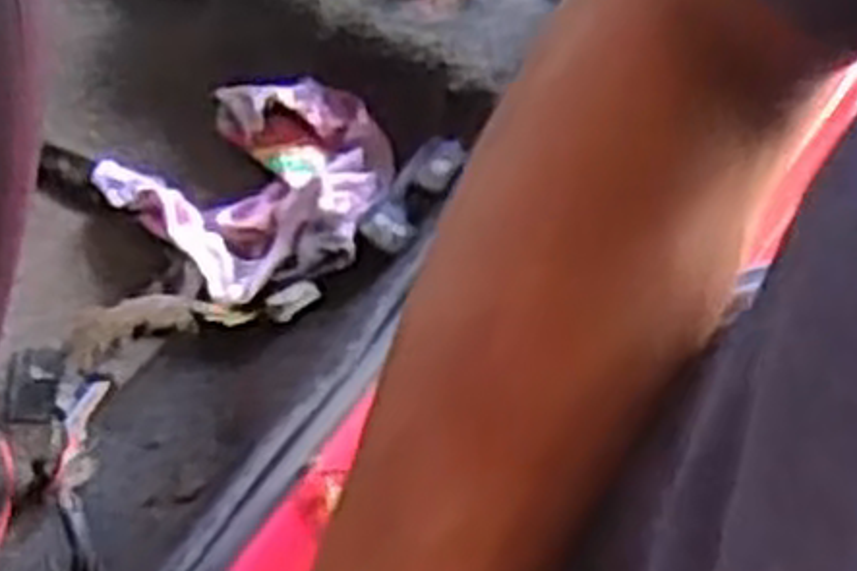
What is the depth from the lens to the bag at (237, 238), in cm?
80.2
